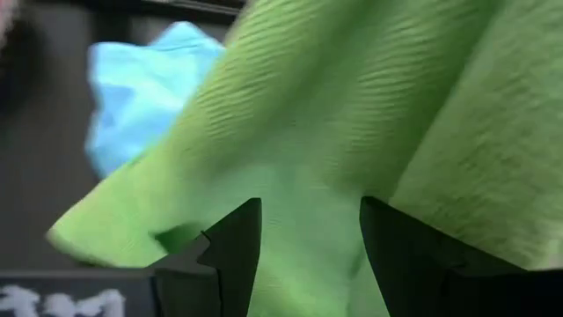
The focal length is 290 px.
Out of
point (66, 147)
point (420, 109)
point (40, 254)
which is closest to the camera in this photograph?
point (420, 109)

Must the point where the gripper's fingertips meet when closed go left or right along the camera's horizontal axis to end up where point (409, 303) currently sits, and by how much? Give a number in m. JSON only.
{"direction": "right", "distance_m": 0.022}

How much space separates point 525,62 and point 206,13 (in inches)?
19.39

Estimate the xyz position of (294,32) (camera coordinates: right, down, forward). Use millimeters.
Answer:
(4, -40, 88)

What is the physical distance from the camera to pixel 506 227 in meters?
0.069

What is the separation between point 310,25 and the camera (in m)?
0.087

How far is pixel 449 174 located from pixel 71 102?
34.9 centimetres

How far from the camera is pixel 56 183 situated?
0.242 metres

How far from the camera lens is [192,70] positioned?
360mm

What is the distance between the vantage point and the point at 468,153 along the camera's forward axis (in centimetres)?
7.2

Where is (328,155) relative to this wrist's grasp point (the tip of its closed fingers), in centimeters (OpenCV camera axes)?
(0.7, -2.0, 0.3)

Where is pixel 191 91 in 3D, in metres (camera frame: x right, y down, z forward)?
(-0.108, -0.082, 0.336)

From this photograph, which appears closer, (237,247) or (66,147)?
(237,247)

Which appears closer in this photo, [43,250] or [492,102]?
[492,102]

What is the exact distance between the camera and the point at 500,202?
0.069 metres

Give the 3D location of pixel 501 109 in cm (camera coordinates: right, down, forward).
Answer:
(5.1, -1.2, 6.6)

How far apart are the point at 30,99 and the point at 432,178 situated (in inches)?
14.28

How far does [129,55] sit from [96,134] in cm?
12.3

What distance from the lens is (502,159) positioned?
67 millimetres

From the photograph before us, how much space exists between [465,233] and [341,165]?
0.047 m

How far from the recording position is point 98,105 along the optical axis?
0.302 metres

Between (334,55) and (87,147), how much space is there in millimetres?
272

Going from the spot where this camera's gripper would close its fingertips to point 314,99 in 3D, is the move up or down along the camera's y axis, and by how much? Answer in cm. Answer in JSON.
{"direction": "up", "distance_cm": 4.1}

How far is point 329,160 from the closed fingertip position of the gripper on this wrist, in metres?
0.020

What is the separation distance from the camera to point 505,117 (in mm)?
66

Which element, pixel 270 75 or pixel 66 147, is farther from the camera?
pixel 66 147

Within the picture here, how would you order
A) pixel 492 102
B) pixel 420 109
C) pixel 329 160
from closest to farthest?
1. pixel 492 102
2. pixel 420 109
3. pixel 329 160
